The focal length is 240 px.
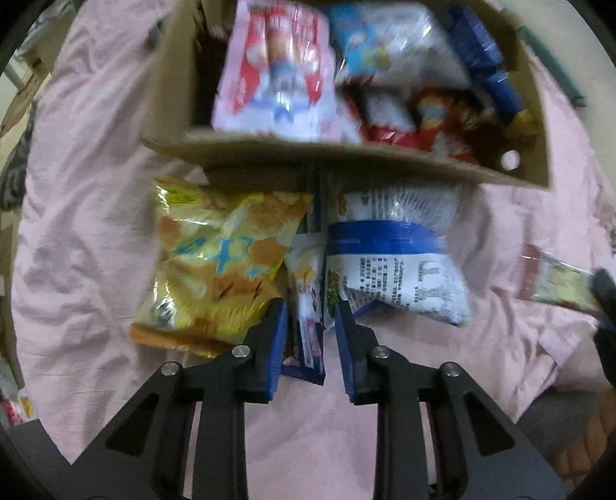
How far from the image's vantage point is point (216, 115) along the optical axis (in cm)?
8.0

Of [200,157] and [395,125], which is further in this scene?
[395,125]

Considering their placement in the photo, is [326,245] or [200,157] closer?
[200,157]

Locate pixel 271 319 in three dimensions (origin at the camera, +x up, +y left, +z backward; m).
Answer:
(-0.030, 0.016, -0.095)

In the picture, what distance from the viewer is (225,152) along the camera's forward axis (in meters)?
0.090

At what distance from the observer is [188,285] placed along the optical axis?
0.305ft

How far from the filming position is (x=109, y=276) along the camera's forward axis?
0.113 metres

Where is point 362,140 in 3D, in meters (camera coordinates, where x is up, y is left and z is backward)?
(0.063, -0.032, -0.129)

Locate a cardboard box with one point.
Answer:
(346, 162)

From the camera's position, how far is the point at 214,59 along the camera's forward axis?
0.305 ft

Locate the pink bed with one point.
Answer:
(96, 230)

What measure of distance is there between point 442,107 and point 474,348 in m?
0.199

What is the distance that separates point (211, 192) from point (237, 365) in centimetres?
7.6

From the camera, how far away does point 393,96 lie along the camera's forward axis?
0.139 meters

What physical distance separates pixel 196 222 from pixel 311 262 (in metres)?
0.062

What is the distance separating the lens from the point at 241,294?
3.95 inches

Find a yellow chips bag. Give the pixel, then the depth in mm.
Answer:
[219,269], 96 mm

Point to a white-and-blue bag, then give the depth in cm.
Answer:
(396, 269), 11.2 cm

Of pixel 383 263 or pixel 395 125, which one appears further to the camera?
pixel 395 125

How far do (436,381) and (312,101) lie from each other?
12.2 cm

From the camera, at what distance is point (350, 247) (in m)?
0.117
